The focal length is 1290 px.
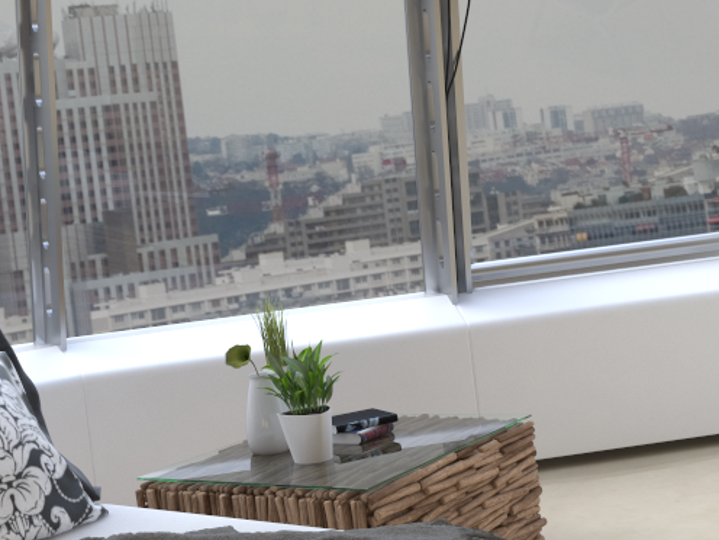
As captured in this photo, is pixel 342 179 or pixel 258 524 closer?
pixel 258 524

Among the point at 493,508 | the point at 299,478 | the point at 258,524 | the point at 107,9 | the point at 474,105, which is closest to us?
the point at 258,524

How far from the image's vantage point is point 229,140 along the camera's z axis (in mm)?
5340

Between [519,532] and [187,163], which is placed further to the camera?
[187,163]

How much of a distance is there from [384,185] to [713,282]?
4.68ft

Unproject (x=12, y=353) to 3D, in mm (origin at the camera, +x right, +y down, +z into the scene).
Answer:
(-1021, 245, 3764)

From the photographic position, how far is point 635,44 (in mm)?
5481

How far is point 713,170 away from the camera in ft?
18.8

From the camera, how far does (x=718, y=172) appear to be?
18.8 feet

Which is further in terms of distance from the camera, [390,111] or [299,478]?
[390,111]

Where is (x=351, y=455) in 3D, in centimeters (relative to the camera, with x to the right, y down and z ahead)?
(-3, 56, 394)

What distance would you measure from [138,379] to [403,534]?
2.51m

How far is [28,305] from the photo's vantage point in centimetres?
540

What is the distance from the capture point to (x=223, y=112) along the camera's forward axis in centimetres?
530

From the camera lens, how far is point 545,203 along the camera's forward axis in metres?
5.65

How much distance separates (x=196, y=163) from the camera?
5348 mm

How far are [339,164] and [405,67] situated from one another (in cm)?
49

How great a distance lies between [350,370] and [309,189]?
83 cm

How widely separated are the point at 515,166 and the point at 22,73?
6.93 feet

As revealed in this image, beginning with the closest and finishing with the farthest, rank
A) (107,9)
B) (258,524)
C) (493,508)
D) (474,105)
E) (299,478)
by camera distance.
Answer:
1. (258,524)
2. (299,478)
3. (493,508)
4. (107,9)
5. (474,105)

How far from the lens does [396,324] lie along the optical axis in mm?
5243

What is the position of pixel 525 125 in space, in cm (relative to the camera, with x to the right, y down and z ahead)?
(71, -62, 552)

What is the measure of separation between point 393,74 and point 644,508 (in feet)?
6.61
